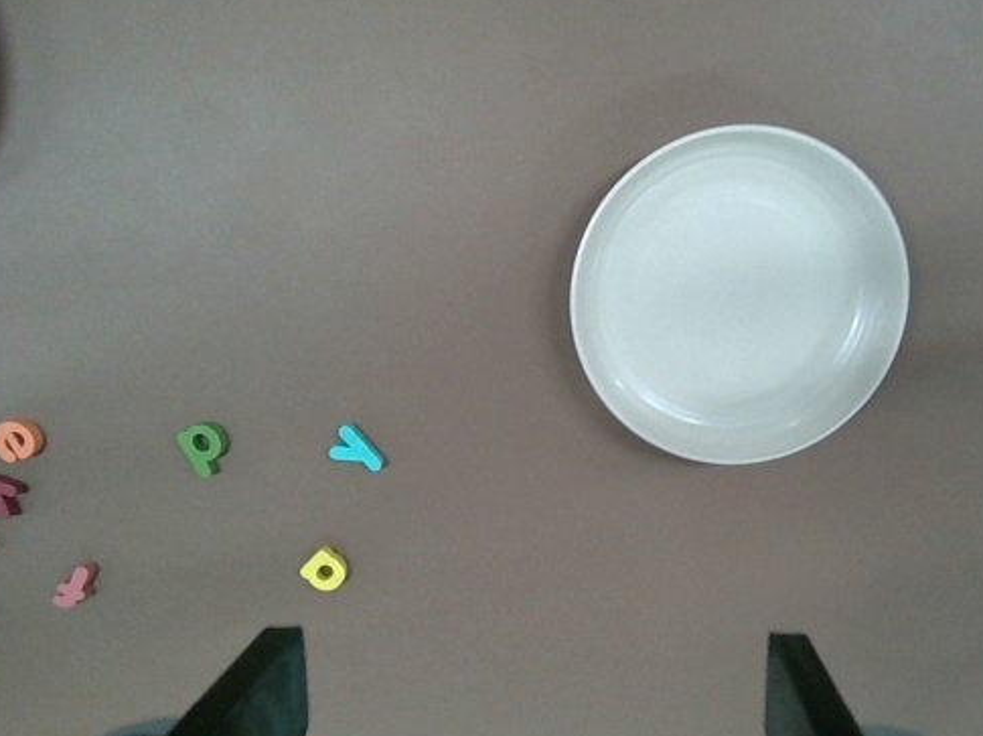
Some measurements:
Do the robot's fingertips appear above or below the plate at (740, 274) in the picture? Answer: below
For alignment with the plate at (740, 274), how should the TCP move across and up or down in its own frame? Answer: right: 10 cm, then up: 8 cm
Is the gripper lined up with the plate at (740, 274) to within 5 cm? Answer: nope
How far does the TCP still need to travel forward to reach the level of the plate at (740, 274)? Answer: approx. 32 cm
